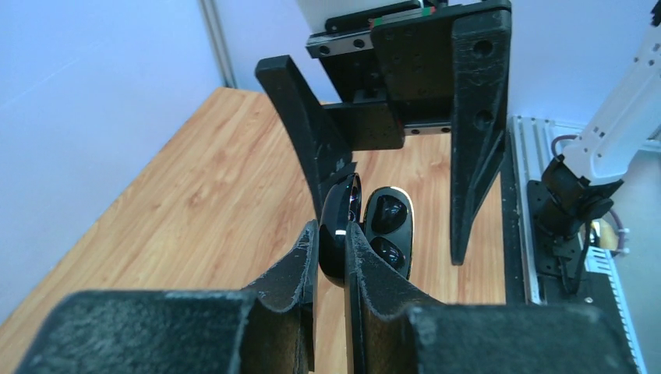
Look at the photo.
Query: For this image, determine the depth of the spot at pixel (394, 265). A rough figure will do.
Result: 143 mm.
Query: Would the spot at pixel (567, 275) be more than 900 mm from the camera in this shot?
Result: No.
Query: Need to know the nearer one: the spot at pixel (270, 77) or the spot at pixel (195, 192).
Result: The spot at pixel (270, 77).
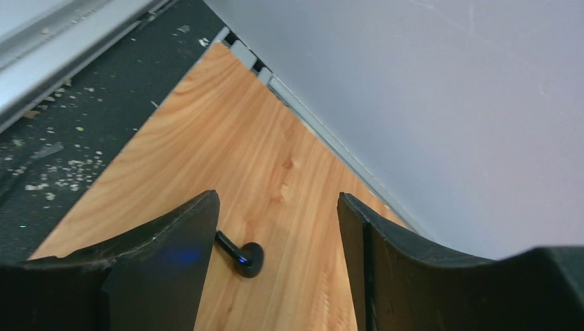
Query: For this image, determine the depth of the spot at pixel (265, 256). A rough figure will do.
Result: 173 mm.
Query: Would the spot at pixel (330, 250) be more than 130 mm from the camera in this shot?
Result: Yes.
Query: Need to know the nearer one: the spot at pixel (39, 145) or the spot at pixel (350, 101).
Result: The spot at pixel (39, 145).
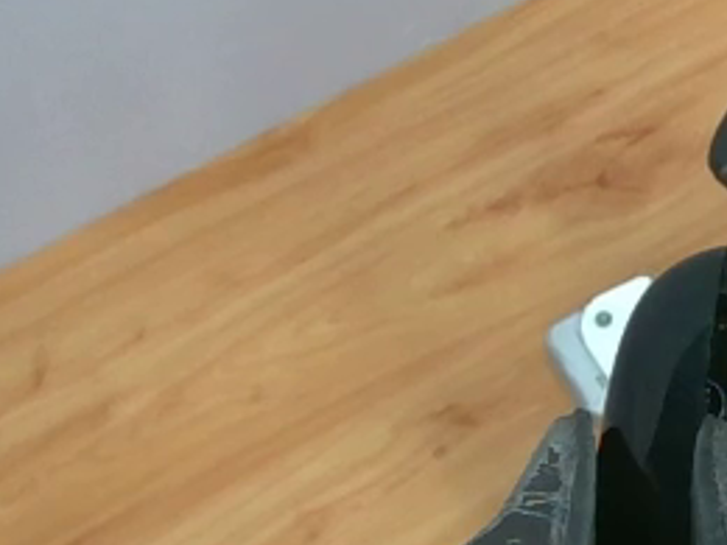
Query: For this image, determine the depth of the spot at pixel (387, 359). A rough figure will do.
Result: 664 mm.
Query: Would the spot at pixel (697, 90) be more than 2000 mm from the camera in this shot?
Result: No.
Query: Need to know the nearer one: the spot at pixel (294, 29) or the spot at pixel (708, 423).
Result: The spot at pixel (708, 423).
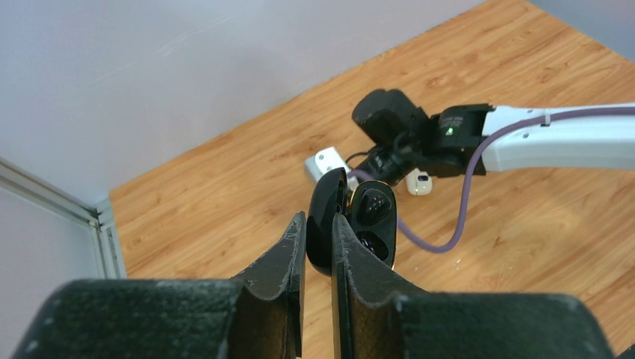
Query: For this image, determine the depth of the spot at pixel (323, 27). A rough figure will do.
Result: 656 mm.
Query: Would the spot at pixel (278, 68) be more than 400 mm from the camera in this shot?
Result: Yes.
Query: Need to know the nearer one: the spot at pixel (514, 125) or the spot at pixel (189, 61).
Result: The spot at pixel (514, 125).
